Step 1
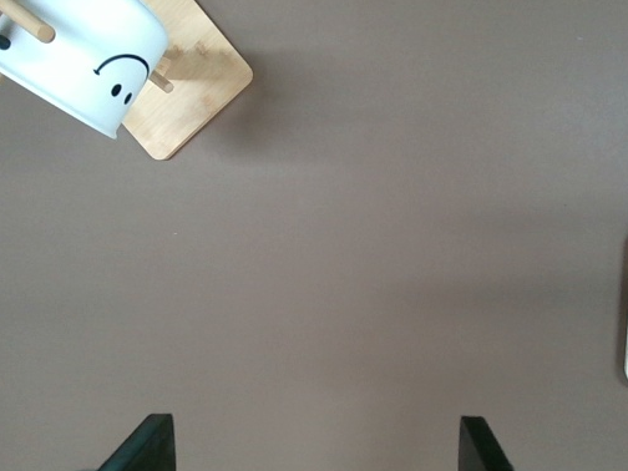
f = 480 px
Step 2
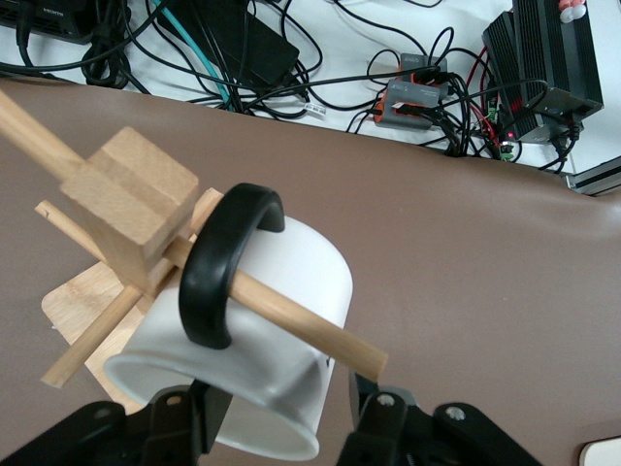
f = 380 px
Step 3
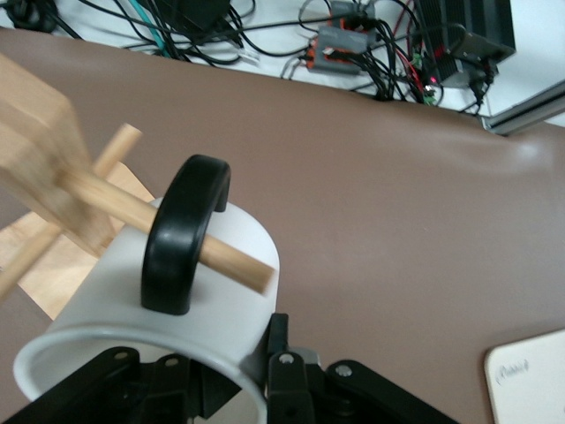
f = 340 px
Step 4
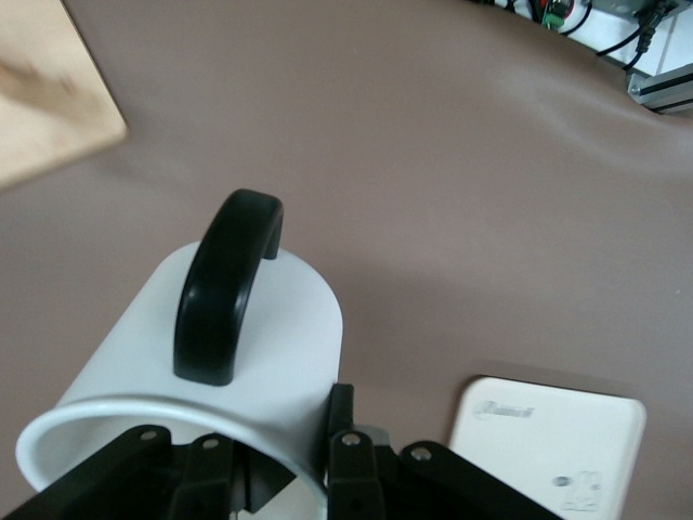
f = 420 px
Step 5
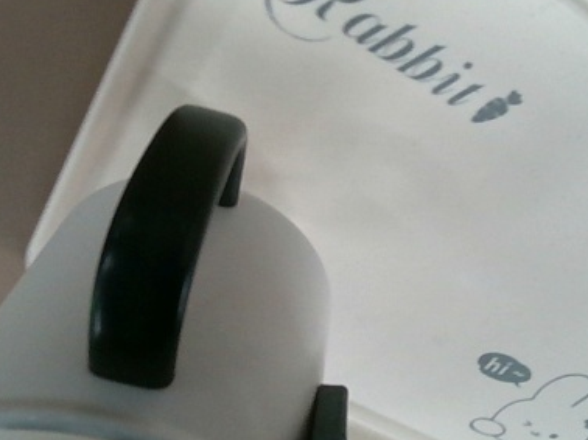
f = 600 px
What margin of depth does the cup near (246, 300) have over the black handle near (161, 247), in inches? 1.2
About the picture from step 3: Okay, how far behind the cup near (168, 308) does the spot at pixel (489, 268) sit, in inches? 20.4
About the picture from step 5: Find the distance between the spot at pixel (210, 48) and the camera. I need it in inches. 7.6
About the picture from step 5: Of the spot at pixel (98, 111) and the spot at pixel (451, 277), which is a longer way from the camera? spot at pixel (451, 277)
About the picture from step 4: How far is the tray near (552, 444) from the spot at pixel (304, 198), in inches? 19.4
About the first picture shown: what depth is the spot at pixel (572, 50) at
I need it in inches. 21.4
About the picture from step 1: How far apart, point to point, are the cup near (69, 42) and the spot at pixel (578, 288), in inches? 22.8
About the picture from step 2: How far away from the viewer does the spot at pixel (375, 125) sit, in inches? 23.4
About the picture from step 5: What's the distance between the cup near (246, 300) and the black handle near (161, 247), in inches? 1.4
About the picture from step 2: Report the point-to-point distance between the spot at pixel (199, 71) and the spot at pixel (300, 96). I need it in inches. 5.6
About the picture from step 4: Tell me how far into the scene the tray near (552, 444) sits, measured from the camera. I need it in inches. 23.6
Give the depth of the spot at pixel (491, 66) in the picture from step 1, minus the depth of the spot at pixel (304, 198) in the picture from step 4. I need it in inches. 3.0
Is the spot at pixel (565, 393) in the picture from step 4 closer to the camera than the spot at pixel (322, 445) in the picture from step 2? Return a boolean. false
